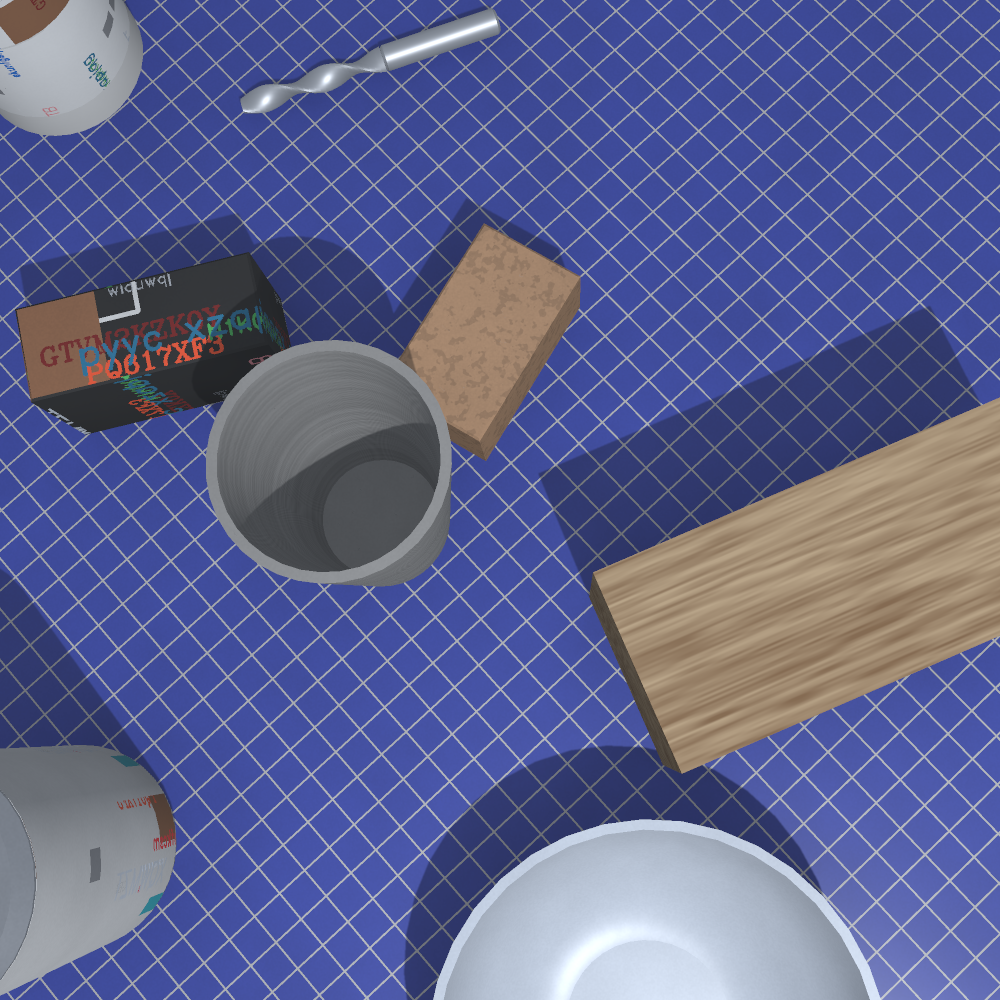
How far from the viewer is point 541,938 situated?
1.330 ft

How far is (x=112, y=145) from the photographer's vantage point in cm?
47.1

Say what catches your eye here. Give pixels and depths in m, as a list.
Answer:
- box (491, 335): 0.416 m

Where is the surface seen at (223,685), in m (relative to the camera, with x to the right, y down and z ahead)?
(-0.094, 0.063, 0.434)

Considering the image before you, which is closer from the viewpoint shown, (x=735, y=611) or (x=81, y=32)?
(x=735, y=611)

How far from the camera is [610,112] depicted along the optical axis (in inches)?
18.21

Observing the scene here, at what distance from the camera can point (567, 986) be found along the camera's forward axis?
40.8 centimetres

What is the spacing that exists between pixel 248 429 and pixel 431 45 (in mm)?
184

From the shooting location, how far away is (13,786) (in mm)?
324

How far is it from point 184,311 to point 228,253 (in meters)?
0.061

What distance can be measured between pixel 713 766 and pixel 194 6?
1.102 feet

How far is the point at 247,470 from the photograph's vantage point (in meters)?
0.365

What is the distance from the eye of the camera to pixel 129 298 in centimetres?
40.9

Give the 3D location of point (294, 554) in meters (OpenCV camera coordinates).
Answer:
(-0.061, 0.016, 0.375)

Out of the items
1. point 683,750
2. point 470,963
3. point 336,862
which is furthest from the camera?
point 336,862

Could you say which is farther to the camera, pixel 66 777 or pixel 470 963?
pixel 470 963

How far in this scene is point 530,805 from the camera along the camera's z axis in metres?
0.422

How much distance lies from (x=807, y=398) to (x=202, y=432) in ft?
0.696
